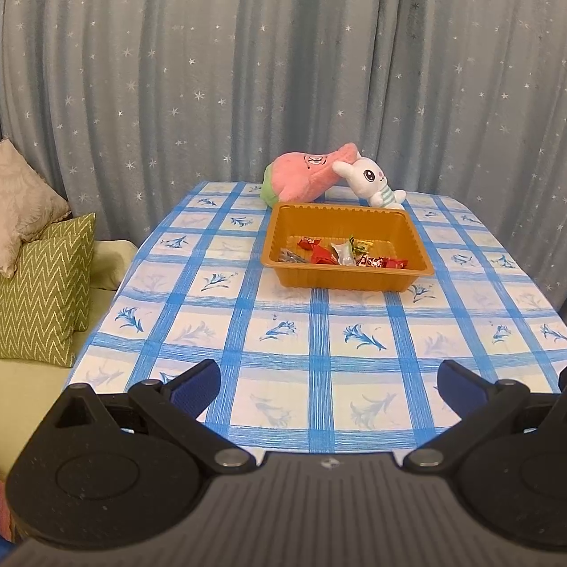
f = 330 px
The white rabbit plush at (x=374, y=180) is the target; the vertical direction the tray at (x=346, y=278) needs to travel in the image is up.
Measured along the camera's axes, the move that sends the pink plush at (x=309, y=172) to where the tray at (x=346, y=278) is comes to 2.8 inches right, 9.6 inches down and 8.1 inches back.
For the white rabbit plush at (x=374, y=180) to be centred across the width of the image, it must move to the left.
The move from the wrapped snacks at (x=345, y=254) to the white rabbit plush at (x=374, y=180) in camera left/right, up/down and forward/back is 2.8 inches right, 6.9 inches up and 4.9 inches forward.
